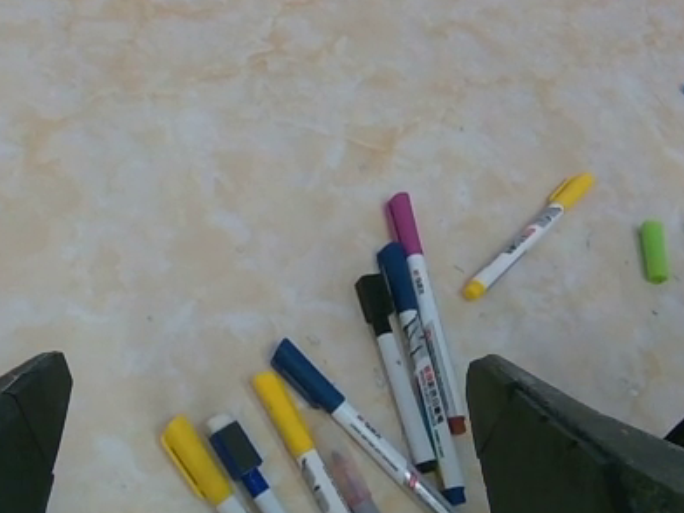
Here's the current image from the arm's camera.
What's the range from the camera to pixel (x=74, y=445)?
28.0 centimeters from the camera.
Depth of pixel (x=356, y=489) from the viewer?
Around 30.8 centimeters.
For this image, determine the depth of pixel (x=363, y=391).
Approximately 34.3 centimeters.
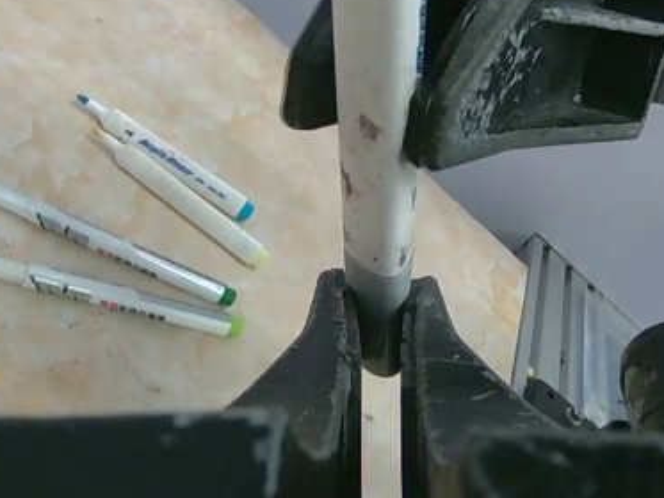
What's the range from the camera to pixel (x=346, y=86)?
9.6 centimeters from the camera.
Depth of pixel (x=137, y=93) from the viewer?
Around 41.8 centimeters.
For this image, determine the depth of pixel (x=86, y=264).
Approximately 31.7 centimeters.
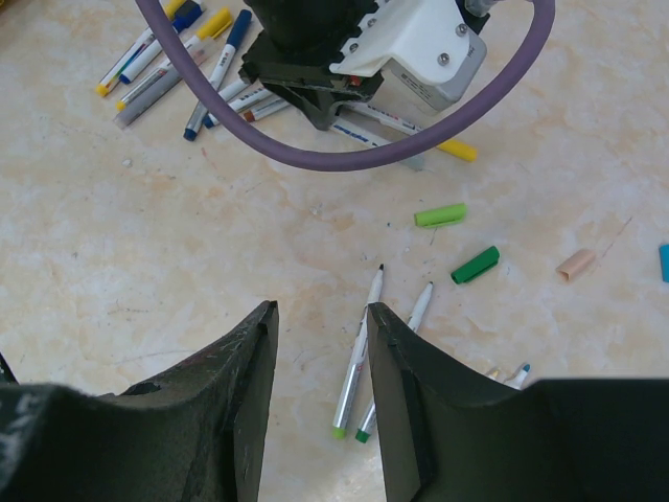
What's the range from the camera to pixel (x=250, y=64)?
27.2 centimeters from the camera.
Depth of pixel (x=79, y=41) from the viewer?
Around 39.1 centimeters.
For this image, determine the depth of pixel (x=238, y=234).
Approximately 34.1 centimeters.
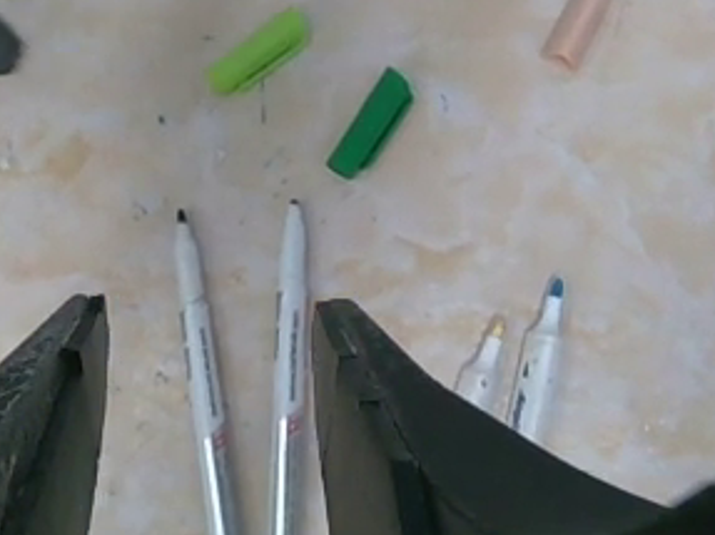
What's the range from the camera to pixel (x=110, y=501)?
34.3 centimeters from the camera.
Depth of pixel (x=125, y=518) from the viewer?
Around 34.3 centimeters.
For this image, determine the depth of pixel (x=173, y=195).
Approximately 35.3 centimeters.
